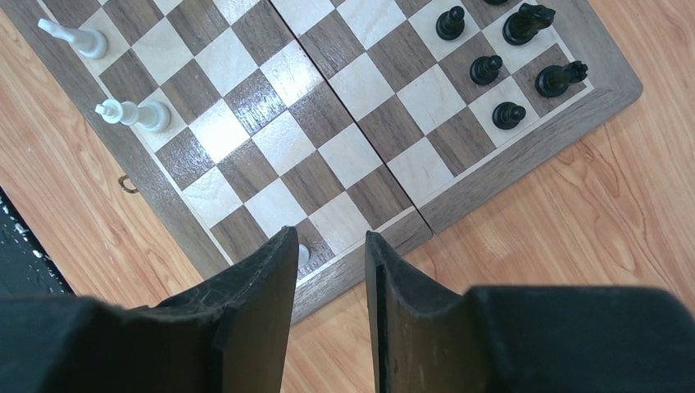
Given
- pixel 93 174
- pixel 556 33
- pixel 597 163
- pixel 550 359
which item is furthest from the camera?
pixel 93 174

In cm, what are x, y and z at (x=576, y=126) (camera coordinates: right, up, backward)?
(13.5, 3.9, -20.2)

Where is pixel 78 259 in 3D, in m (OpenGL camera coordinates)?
(-0.208, -0.050, -0.272)

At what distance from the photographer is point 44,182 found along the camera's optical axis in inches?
10.51

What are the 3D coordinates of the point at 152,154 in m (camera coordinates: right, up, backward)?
(-0.126, 0.026, -0.230)

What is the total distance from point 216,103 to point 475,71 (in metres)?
0.157

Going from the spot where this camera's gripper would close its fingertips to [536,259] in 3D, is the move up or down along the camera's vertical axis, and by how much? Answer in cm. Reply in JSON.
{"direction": "down", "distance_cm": 2.7}

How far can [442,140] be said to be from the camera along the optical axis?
0.210 meters

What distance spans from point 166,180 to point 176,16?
0.338ft

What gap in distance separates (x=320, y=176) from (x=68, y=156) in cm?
19.9

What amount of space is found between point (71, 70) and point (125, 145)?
59mm

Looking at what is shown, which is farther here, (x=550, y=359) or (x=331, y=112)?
(x=331, y=112)

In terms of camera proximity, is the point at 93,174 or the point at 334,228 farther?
the point at 93,174

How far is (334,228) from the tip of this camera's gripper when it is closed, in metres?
0.074

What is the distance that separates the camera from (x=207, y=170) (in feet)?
0.744

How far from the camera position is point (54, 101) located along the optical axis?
0.847 feet

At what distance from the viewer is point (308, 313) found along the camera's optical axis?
0.762 ft

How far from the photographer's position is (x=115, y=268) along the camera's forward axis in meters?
0.270

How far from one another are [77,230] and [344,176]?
0.216 metres

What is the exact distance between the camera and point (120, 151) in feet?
0.761

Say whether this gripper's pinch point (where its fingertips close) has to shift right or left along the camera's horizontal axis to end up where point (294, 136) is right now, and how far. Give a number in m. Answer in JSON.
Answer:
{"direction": "left", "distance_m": 0.025}

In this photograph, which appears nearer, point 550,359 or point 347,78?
point 550,359

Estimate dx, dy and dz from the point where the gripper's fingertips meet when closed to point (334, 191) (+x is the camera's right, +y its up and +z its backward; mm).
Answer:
(0, 20, -71)

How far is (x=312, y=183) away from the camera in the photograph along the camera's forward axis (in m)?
0.221

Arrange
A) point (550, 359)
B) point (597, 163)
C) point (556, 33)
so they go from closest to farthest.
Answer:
1. point (550, 359)
2. point (556, 33)
3. point (597, 163)

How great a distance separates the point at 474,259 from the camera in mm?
242

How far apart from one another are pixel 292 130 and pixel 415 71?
0.266 ft
